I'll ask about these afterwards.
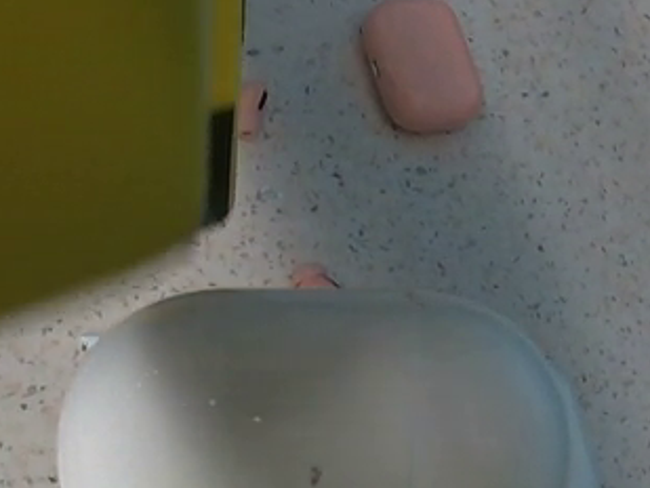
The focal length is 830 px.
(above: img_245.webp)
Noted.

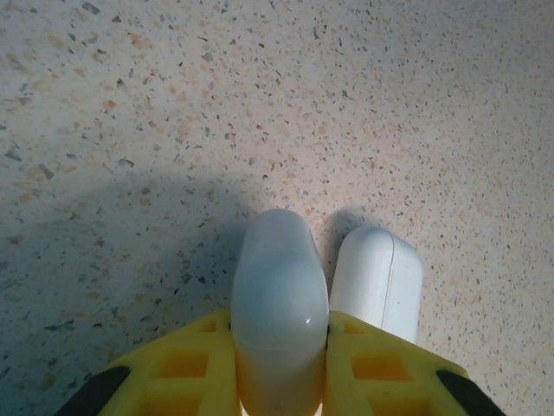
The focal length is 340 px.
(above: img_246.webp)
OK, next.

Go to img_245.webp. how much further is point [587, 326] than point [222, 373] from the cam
0.296 meters
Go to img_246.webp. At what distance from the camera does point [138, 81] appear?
0.114 meters
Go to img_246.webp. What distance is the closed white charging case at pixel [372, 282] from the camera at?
0.131 meters
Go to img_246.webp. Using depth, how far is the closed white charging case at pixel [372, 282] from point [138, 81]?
0.112 meters
